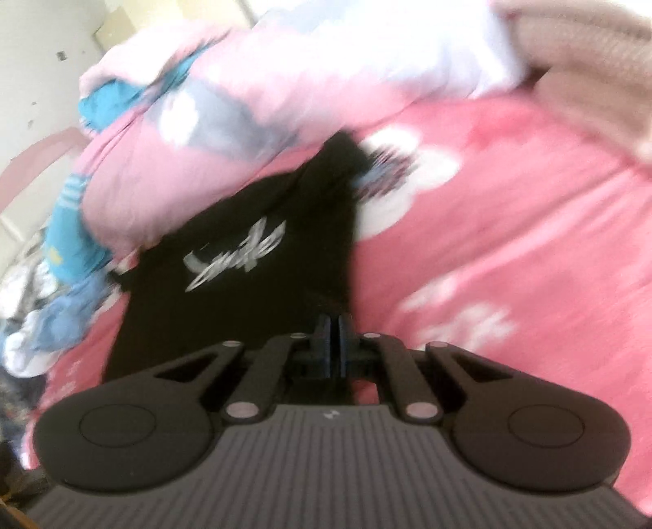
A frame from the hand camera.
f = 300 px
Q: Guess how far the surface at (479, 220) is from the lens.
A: 0.266 meters
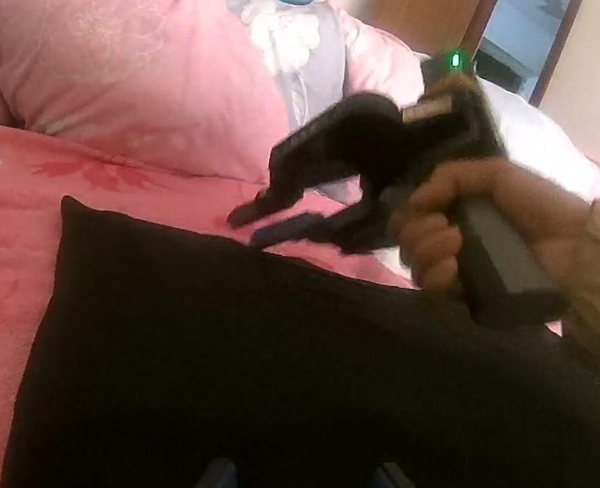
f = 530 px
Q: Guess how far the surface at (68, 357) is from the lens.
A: 0.161 meters
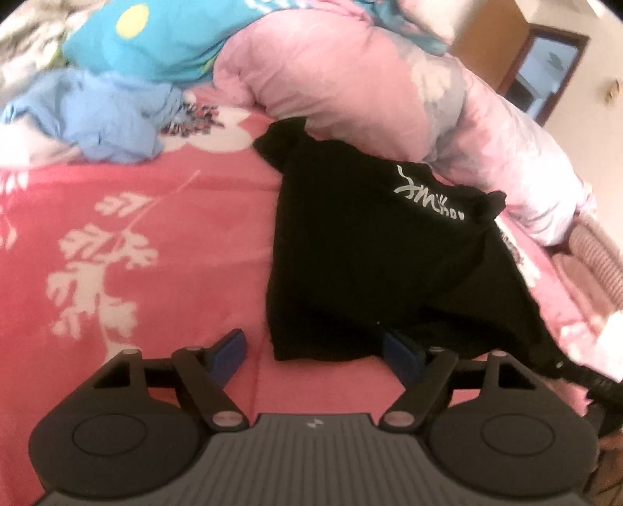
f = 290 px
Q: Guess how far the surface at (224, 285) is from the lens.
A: 0.179 meters
